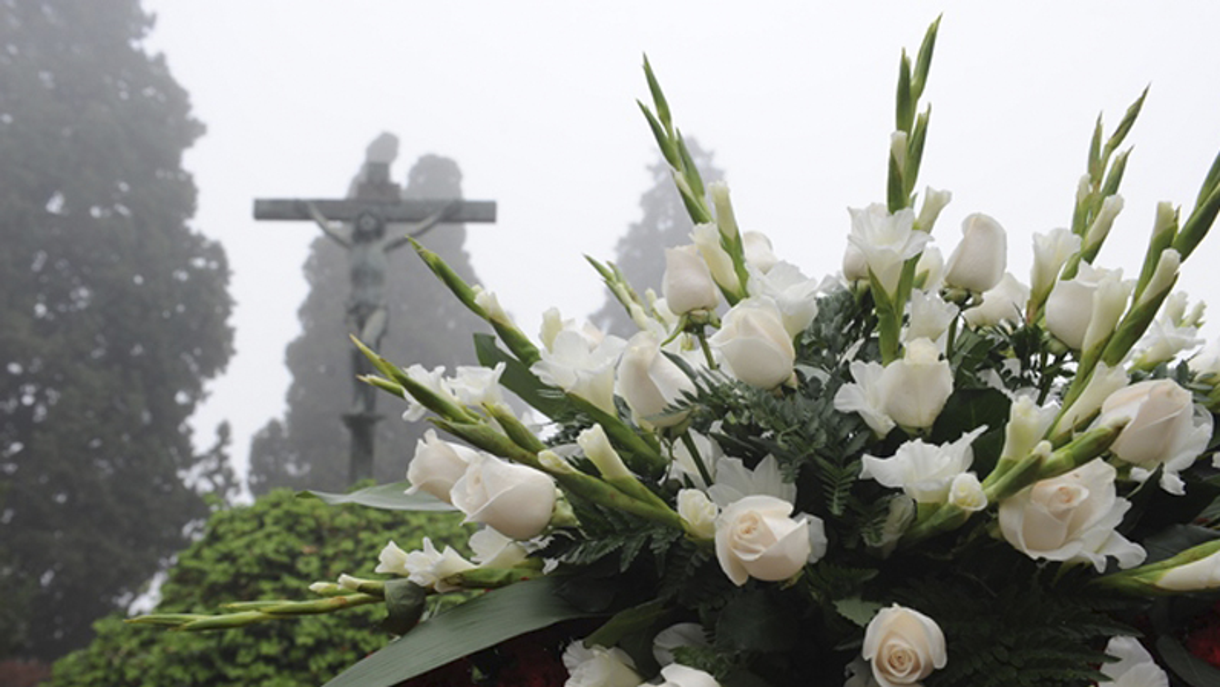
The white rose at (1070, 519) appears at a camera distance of 0.84 metres.
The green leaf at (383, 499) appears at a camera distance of 0.91 metres.
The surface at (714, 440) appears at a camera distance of 0.87 metres.
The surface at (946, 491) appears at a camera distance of 0.85 metres.
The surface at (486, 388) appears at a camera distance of 0.87 metres.
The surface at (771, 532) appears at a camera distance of 0.84 metres.
